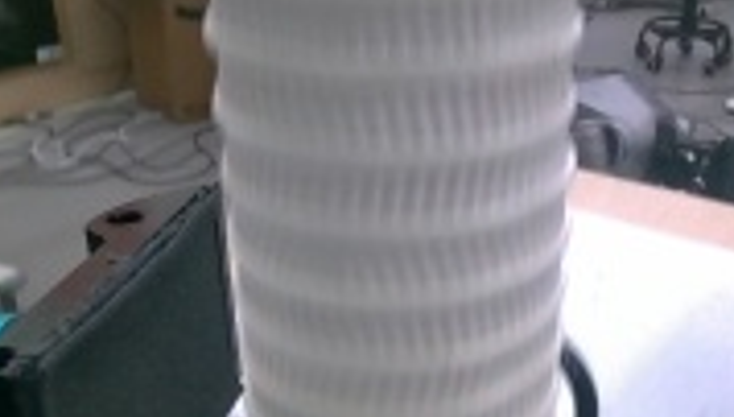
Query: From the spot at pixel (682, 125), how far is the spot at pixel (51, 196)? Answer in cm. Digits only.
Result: 151
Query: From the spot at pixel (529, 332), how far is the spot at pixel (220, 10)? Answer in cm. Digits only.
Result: 9
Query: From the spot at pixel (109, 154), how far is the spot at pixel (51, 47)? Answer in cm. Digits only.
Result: 50
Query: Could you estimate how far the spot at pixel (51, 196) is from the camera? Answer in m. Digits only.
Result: 2.25
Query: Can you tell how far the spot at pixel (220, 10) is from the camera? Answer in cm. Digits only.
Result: 17
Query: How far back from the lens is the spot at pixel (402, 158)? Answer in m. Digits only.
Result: 0.17
